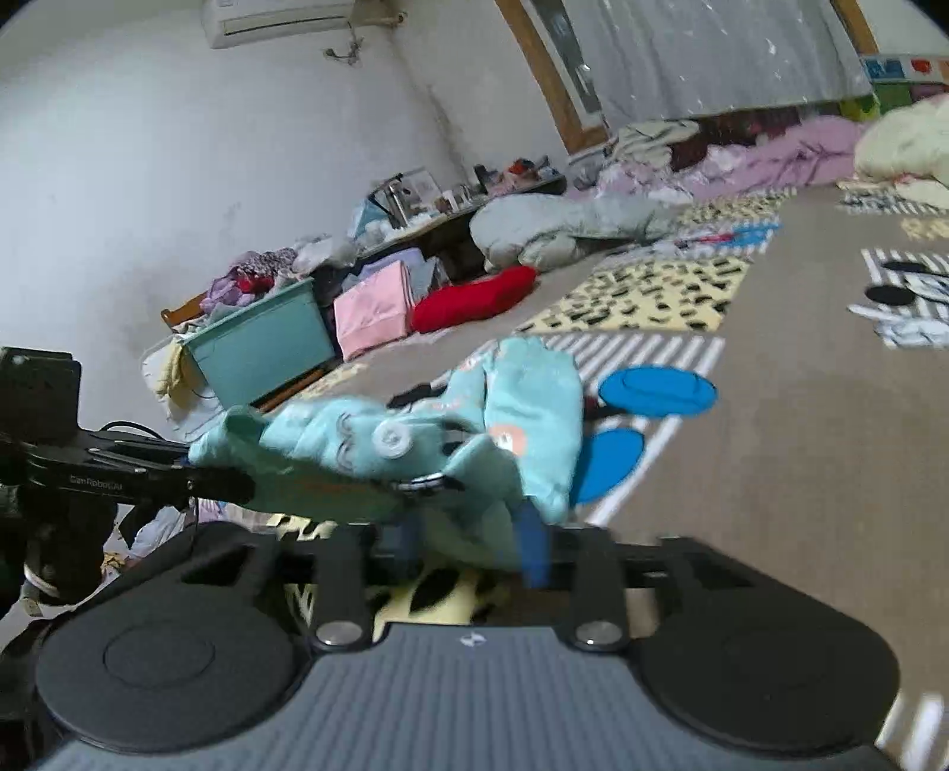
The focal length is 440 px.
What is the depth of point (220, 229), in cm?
153.7
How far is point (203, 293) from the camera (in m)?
1.461
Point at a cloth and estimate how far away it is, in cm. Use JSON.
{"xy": [449, 306], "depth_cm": 78.0}
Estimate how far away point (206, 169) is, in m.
1.457
